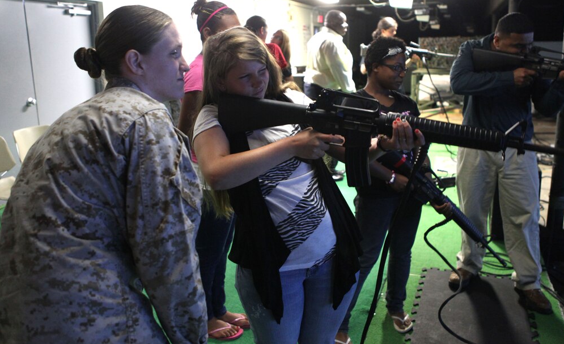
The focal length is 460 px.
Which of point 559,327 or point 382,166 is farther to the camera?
point 559,327

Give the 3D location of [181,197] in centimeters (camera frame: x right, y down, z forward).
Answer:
(-20, 5, 93)

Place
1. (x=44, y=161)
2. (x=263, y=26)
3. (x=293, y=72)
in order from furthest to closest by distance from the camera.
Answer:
1. (x=293, y=72)
2. (x=263, y=26)
3. (x=44, y=161)

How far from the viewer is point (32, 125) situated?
5001mm

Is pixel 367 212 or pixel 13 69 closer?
pixel 367 212

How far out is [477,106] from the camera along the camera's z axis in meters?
2.58

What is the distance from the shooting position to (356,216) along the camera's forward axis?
7.49 feet

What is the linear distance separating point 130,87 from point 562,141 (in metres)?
2.97

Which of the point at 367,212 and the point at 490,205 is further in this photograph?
the point at 490,205

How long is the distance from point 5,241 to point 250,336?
1.64m

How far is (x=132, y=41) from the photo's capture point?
3.17 feet

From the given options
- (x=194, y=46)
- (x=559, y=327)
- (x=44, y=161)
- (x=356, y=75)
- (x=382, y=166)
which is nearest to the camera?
(x=44, y=161)

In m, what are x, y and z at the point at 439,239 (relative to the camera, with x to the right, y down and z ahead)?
(1.24, 0.53, 3.59)

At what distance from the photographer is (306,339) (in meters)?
1.39

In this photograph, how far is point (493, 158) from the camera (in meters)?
2.57

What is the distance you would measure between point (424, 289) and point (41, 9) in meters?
4.71

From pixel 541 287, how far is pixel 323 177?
82.6 inches

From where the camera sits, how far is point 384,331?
7.74 ft

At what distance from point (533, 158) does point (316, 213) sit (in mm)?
1823

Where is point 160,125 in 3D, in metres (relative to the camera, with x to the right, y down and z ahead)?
(-0.24, -0.09, 0.93)

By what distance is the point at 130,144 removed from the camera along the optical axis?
893 mm

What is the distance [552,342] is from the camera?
2.23 meters

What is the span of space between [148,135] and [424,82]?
11240 mm
